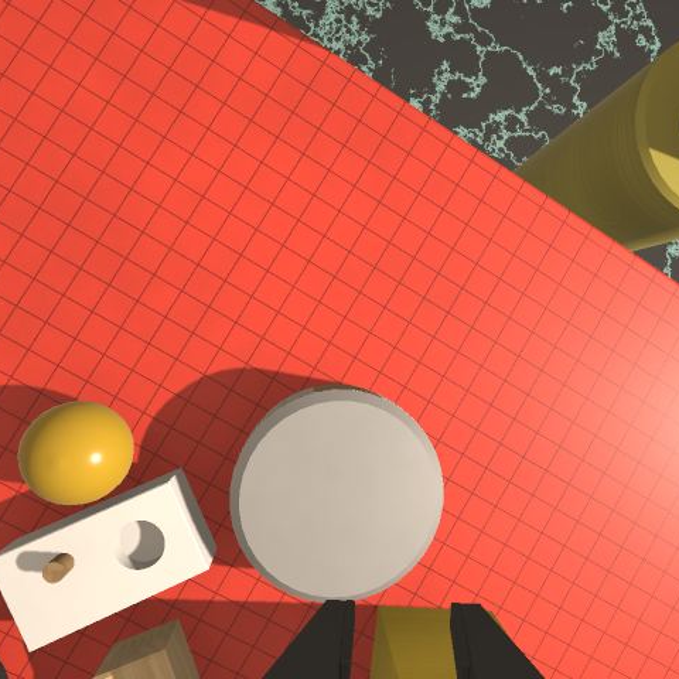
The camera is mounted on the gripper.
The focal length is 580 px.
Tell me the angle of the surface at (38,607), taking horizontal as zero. around 0°
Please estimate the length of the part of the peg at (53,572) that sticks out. around 0.9 centimetres
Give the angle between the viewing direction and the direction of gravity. around 4°
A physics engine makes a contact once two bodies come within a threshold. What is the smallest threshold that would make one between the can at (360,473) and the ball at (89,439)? around 4.0 centimetres
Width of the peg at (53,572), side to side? around 0.8 centimetres
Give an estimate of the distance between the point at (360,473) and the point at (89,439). around 10.1 centimetres
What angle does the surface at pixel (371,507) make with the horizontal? around 0°
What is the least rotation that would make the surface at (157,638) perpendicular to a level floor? around 0°
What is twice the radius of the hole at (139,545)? around 1.9 centimetres
